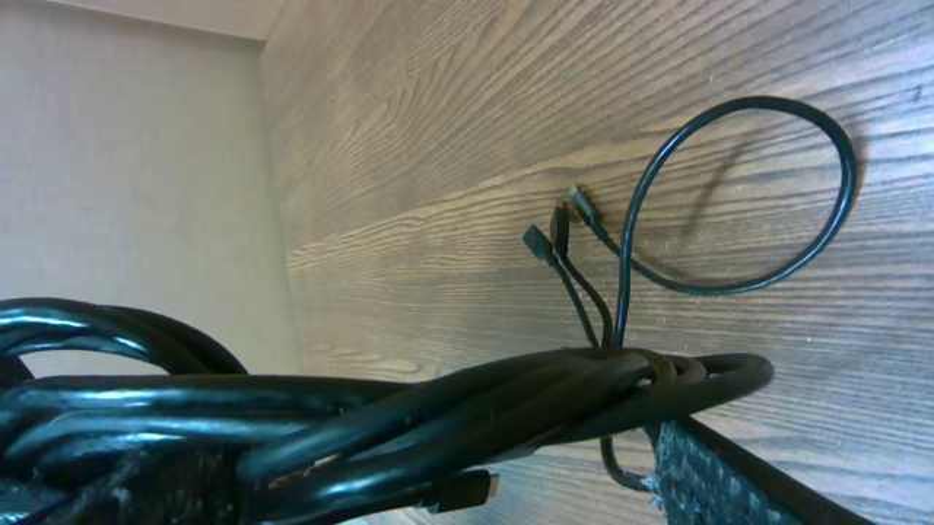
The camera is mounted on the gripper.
### need to line the fingers up with the small plug at pixel 536,241, which way, left or right?
Right

### How far ahead of your fingertips is the small plug at pixel 536,241, counting only the way the gripper faces?
Roughly 24.6 cm

